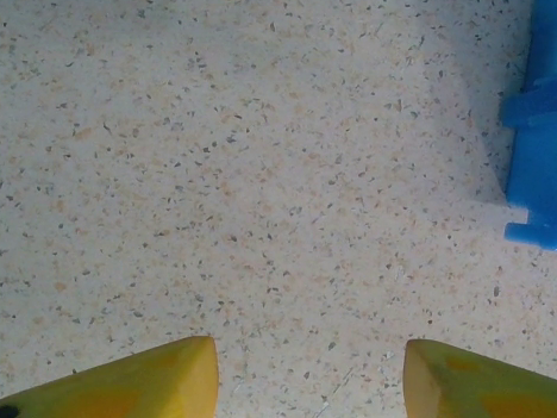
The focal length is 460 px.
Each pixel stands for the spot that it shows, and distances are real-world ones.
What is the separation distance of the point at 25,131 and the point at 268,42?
0.116 meters

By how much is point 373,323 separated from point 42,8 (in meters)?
0.213

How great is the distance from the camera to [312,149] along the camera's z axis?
0.742 feet

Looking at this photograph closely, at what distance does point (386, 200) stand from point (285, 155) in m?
0.057

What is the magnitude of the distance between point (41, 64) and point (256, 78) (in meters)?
0.095

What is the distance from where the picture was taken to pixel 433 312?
241 millimetres

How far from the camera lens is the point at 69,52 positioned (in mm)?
207

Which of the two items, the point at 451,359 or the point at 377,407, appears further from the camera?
the point at 377,407

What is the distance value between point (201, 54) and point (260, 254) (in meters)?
0.098

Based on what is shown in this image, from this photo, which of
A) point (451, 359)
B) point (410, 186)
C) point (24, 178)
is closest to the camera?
point (451, 359)

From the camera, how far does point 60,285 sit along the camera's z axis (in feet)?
0.698

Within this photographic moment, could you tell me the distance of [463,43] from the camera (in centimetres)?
23.4

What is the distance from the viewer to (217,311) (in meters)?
0.224

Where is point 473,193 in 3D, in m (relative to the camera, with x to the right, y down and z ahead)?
(0.103, -0.008, 0.240)

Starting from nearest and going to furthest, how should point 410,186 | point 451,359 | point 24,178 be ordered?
point 451,359 → point 24,178 → point 410,186

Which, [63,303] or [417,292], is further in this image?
[417,292]

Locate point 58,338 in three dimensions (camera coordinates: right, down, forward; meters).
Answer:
(-0.098, 0.058, 0.214)

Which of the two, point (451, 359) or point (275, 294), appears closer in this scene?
point (451, 359)

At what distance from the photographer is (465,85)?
0.236m

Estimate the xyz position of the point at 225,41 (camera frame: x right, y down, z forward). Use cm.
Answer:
(-2.5, -7.9, 21.7)

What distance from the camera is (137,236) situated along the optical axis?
216 millimetres

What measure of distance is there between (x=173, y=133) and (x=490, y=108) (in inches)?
6.47

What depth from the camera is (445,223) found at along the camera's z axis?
23.9 cm
